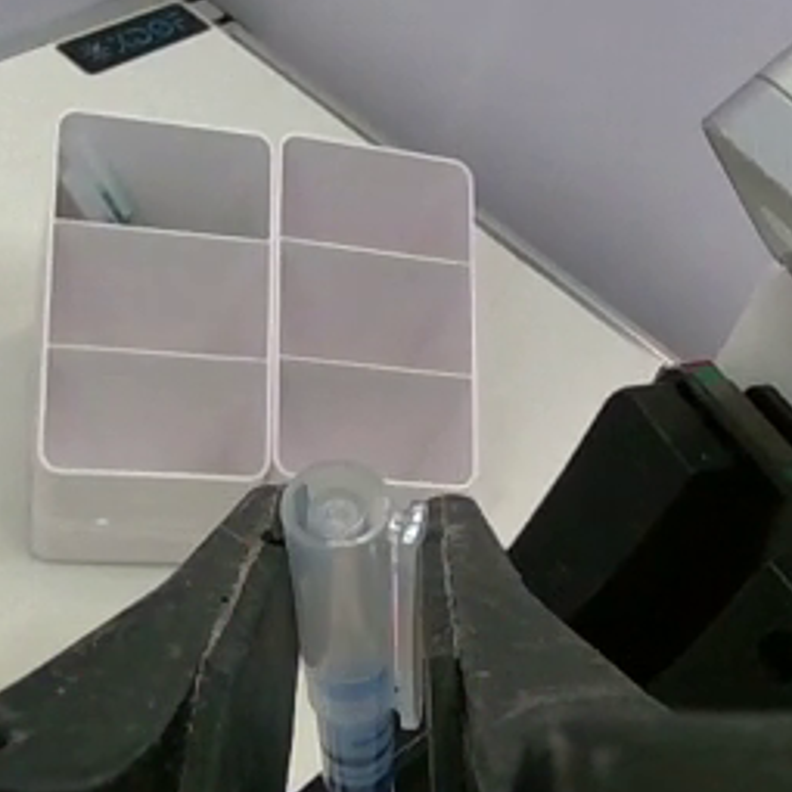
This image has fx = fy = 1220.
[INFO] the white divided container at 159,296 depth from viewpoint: 547 millimeters.
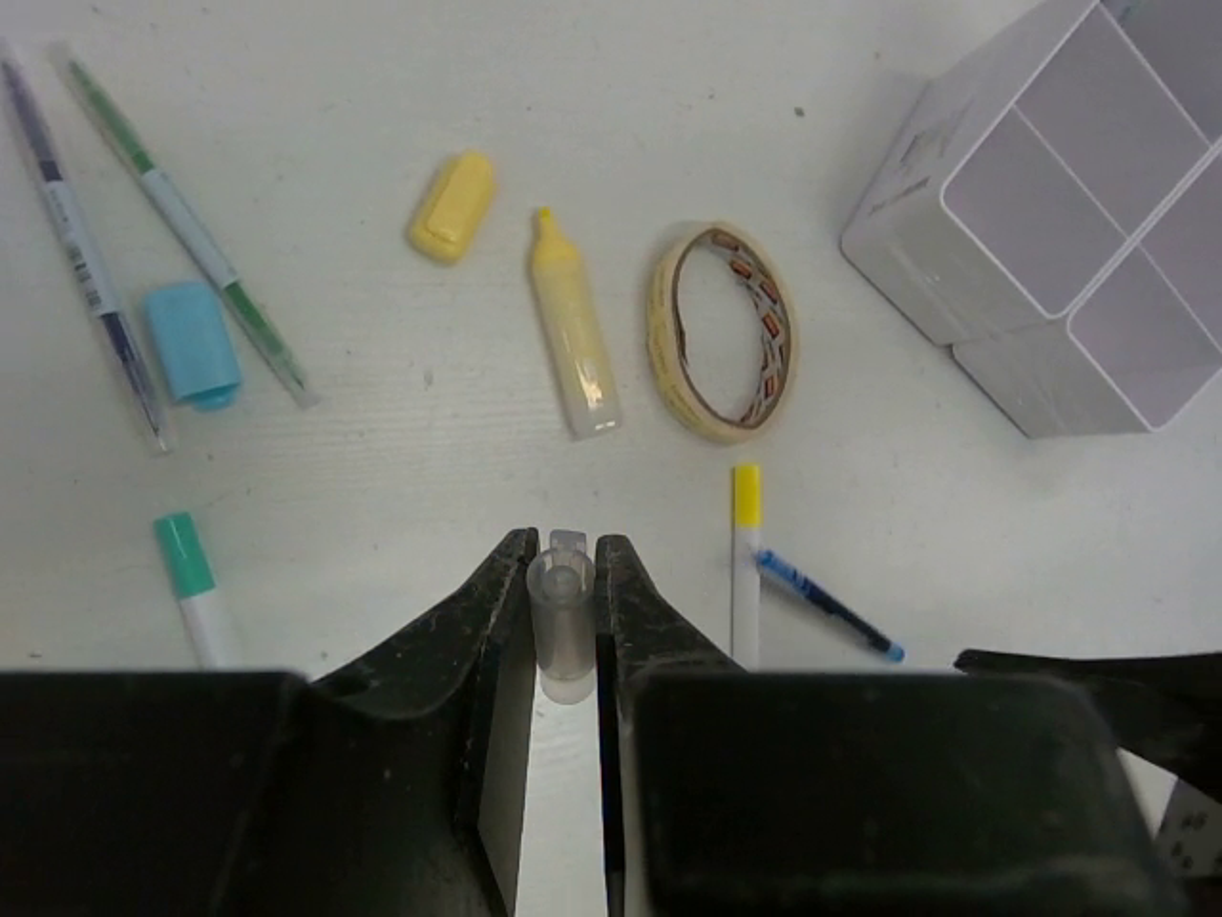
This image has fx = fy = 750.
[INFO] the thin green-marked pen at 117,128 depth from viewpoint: 272 millimeters.
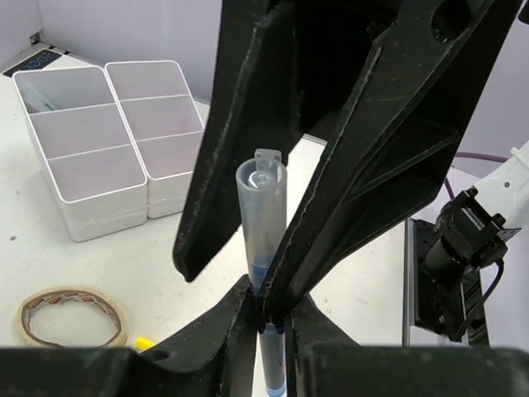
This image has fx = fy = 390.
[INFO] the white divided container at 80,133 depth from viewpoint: 450 millimeters.
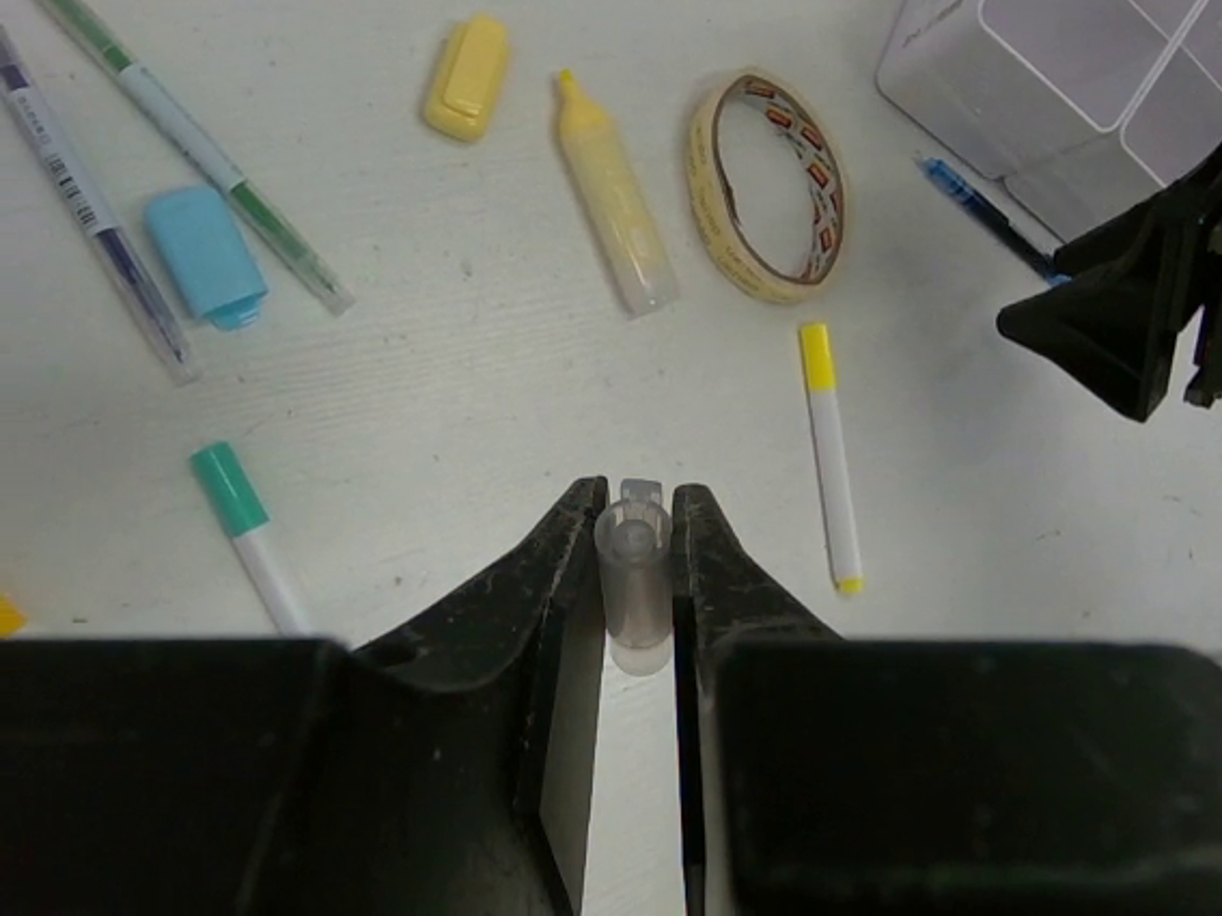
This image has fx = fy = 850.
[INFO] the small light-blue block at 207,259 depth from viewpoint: 269 millimeters.
